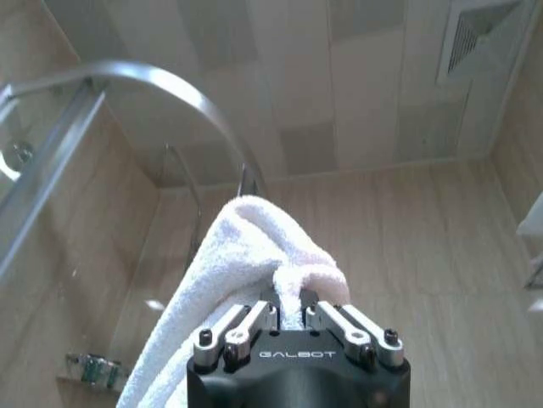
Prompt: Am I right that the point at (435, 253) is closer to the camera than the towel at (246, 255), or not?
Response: no

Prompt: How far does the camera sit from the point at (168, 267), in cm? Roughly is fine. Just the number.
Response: 136

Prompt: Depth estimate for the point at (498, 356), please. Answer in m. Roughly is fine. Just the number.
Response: 0.94

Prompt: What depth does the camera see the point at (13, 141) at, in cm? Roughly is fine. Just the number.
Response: 106

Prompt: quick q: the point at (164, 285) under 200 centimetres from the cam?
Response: yes

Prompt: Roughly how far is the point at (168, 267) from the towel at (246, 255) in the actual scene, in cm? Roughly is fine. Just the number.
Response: 126

